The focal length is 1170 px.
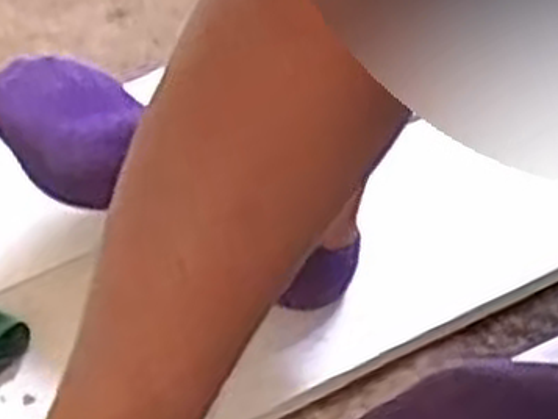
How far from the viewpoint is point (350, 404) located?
2.179ft

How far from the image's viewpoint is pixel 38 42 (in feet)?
2.829

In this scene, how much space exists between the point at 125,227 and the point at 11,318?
0.292 metres

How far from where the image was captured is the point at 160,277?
422mm

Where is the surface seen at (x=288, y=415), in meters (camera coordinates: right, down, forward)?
(0.005, 0.116, 0.656)

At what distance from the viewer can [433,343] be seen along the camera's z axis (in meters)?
0.684

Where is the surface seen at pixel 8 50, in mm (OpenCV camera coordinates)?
(-196, -115, 853)

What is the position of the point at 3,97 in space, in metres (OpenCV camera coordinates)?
(-0.159, -0.064, 0.680)

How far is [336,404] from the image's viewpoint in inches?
26.11

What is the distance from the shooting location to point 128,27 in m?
0.861

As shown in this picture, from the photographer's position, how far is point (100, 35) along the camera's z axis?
33.90 inches

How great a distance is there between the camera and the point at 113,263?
425 millimetres

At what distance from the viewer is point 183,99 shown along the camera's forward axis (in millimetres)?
411
